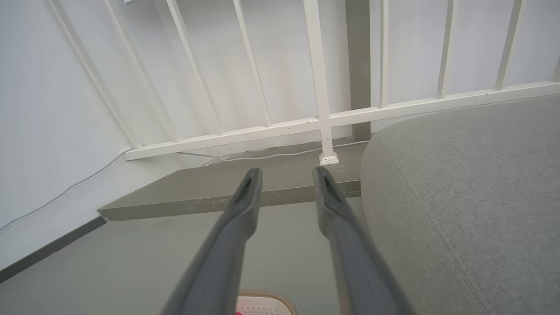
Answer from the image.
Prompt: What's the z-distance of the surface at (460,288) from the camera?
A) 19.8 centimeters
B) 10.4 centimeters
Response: A)

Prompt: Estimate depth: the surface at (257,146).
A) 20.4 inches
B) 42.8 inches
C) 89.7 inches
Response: B)

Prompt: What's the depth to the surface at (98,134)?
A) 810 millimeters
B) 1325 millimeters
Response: A)

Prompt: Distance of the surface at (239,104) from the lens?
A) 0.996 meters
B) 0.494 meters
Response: A)

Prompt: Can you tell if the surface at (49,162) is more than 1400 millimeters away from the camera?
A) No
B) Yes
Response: A)

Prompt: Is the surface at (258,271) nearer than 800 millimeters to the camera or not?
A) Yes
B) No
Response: A)

